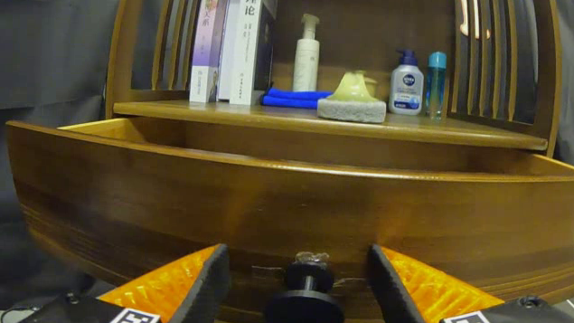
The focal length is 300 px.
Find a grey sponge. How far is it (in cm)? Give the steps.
Location: (343, 110)
Opposite edges: (317, 108), (385, 112)
Size in the image = sqrt((385 - 317)**2 + (112 - 108)**2) = 68 px
Actual size ~ 7.3 cm
Distance from the camera = focal length * actual size / size in the image = 300 * 7.3 / 68 = 32.2 cm
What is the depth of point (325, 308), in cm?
10.6
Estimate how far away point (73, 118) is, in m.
0.660
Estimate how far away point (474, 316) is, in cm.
6.4
